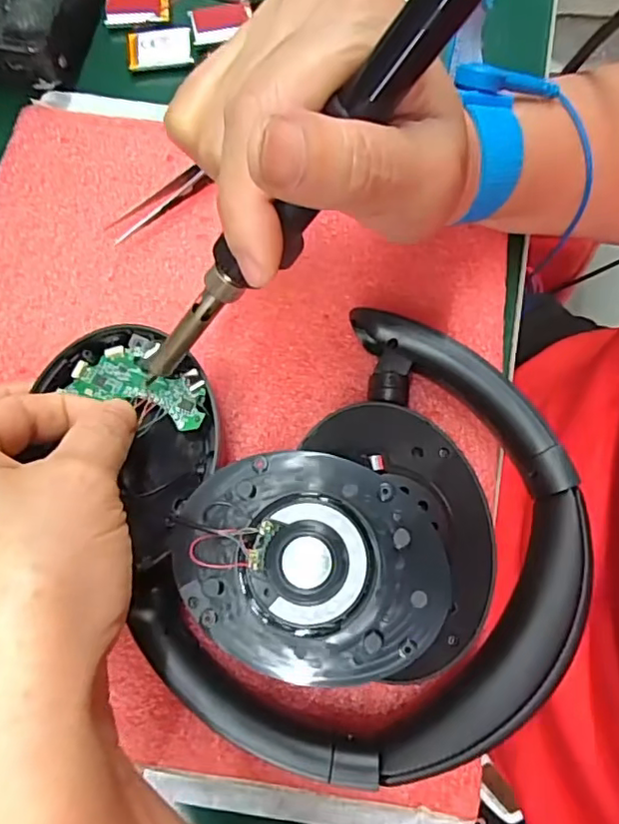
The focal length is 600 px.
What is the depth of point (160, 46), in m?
0.285
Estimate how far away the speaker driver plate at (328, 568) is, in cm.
19.8
